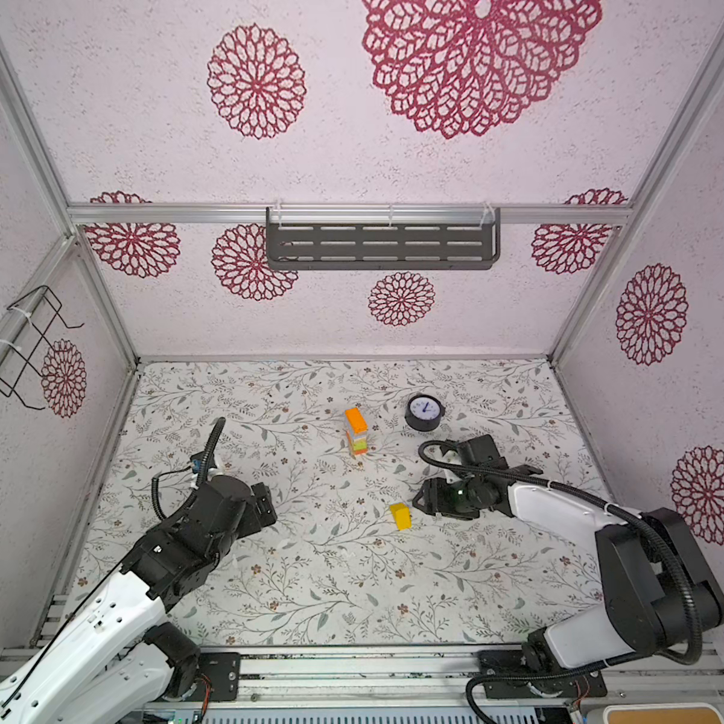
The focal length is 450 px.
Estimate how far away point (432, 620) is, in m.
0.816
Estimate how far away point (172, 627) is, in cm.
69.6
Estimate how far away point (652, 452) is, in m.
0.934
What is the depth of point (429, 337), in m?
1.249
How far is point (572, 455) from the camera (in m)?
1.045
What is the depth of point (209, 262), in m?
1.058
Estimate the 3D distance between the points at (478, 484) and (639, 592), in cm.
32.5
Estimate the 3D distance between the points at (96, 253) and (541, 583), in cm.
117.7
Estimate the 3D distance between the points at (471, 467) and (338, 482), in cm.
32.9
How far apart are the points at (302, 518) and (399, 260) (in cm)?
58.3
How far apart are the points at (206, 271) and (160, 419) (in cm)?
37.9
